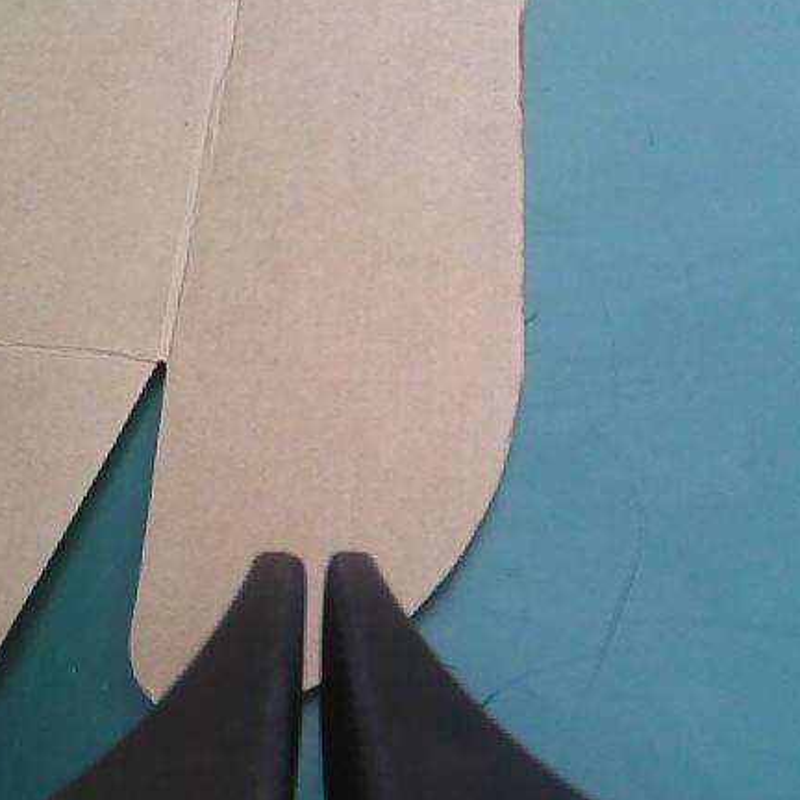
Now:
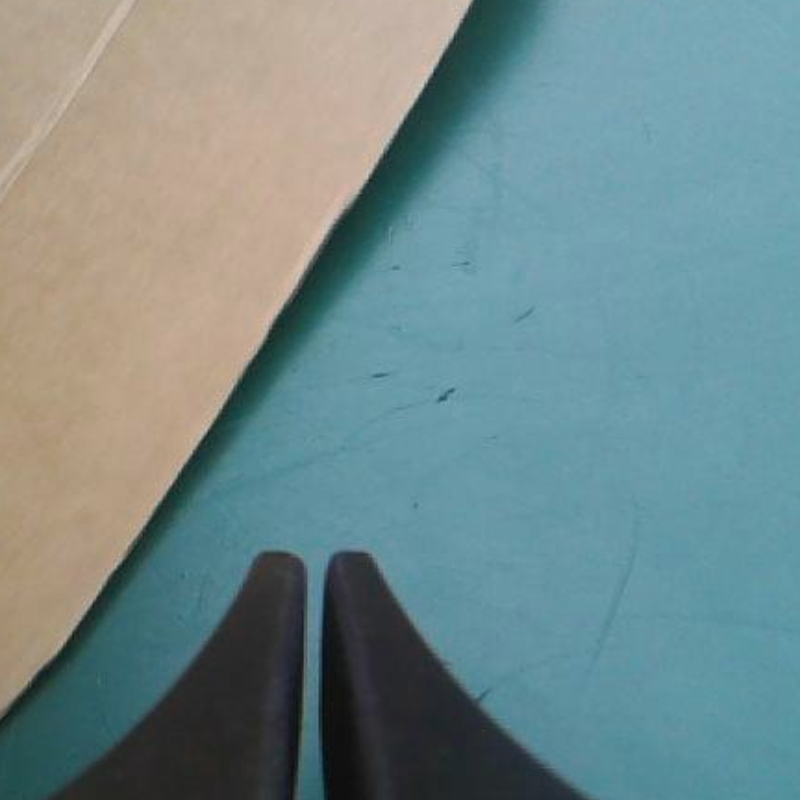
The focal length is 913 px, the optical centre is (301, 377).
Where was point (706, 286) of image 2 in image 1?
[709, 290]
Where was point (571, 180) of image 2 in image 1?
[574, 184]
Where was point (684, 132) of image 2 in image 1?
[686, 137]
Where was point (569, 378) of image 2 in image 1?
[574, 382]
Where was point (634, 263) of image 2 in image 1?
[637, 268]
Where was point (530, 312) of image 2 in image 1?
[535, 315]
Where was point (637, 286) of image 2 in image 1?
[641, 290]
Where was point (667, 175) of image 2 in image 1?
[670, 179]
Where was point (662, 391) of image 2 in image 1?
[665, 395]
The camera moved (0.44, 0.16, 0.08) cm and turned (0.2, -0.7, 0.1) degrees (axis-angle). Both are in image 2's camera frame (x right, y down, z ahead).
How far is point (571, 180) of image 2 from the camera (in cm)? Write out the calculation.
Match in image 1: (574, 184)
Lens distortion: small
With the camera's turn undone = (574, 184) rotated by (-0.2, 0.7, -0.1) degrees = (586, 186)
Shift in x = 586 - 571 = 15 px
Pixels from centre = 586 - 301 = 285 px
Depth = (focal length * move right - pixels from centre * move ahead) / shift = (913 * 0.44 - 285 * 0.08) / 15 = (401.72 - 22.8) / 15 = 378.92 / 15 = 25.3 cm
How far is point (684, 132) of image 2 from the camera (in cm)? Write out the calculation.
Match in image 1: (686, 137)
Lens distortion: small
With the camera's turn undone = (686, 137) rotated by (-0.2, 0.7, -0.1) degrees = (698, 138)
Shift in x = 698 - 684 = 14 px
Pixels from centre = 698 - 301 = 397 px
Depth = (focal length * move right - pixels from centre * move ahead) / shift = (913 * 0.44 - 397 * 0.08) / 14 = (401.72 - 31.76) / 14 = 369.96 / 14 = 26.4 cm
